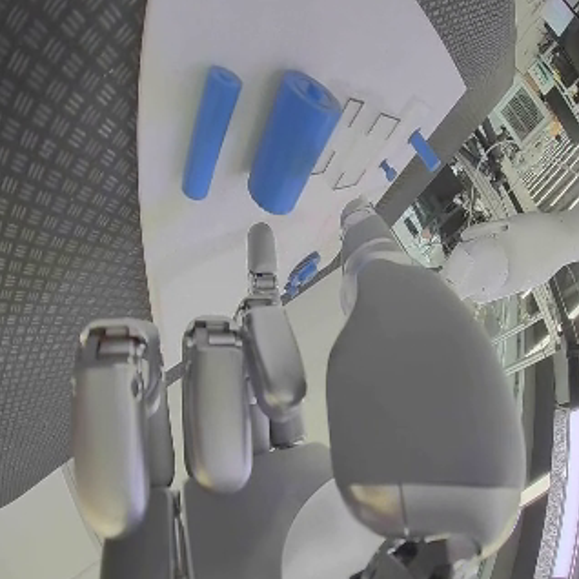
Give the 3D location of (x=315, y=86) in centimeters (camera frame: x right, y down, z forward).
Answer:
(1.2, -8.4, 10.9)

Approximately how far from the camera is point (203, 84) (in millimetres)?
90

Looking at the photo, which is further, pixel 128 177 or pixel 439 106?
pixel 439 106

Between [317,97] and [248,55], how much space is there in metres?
0.04

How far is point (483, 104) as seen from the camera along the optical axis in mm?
371

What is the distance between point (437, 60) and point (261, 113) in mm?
189

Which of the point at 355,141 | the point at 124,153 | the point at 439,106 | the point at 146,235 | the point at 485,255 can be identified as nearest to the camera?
the point at 124,153

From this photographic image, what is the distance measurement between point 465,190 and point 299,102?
1955mm

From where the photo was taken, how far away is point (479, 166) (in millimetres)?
633

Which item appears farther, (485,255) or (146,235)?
(485,255)

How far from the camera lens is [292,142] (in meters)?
0.12

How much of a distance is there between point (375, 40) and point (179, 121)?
0.12 meters

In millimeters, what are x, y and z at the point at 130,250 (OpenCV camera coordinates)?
(-100, -20, 136)

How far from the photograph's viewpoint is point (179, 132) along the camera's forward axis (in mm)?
101

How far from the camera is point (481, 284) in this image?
343mm

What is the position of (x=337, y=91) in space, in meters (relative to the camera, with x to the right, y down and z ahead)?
(0.030, -0.106, 0.141)

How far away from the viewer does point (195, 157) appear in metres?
0.10

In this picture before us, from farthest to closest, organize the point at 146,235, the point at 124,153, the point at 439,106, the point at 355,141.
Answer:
the point at 439,106, the point at 355,141, the point at 146,235, the point at 124,153

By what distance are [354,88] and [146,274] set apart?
0.18 meters

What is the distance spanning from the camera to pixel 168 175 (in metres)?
0.12

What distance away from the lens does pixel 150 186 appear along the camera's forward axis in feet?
0.37

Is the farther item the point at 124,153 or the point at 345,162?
the point at 345,162

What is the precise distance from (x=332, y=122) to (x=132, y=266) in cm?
14.3
